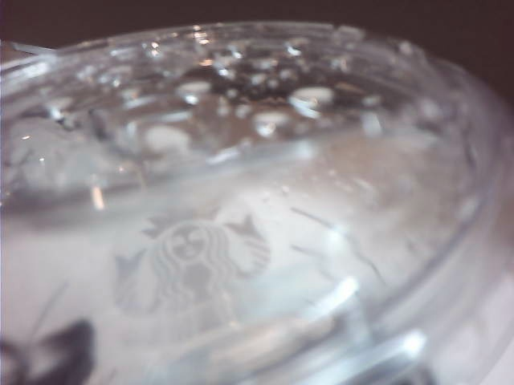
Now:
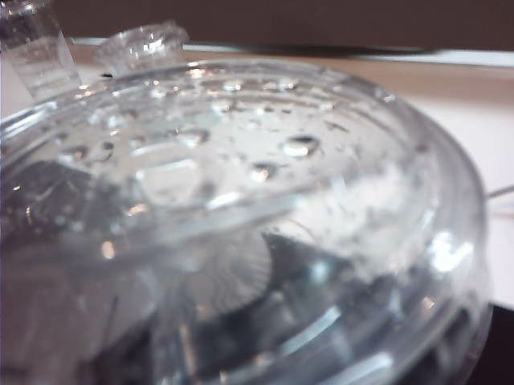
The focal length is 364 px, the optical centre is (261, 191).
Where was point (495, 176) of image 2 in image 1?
out of view
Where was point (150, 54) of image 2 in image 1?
out of view
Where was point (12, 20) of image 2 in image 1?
out of view
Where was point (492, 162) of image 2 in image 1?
out of view
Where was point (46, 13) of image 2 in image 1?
out of view
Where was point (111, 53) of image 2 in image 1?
out of view
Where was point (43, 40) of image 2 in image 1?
out of view
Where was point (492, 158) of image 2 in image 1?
out of view
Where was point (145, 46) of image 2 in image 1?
out of view
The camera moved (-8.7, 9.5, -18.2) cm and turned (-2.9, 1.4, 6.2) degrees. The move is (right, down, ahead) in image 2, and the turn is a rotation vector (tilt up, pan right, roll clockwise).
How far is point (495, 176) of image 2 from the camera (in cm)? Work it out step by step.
Match in image 1: out of view, so can't triangulate
Depth: about 28.5 cm
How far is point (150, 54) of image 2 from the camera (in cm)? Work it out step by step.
Match in image 1: out of view, so can't triangulate
Depth: about 34.5 cm
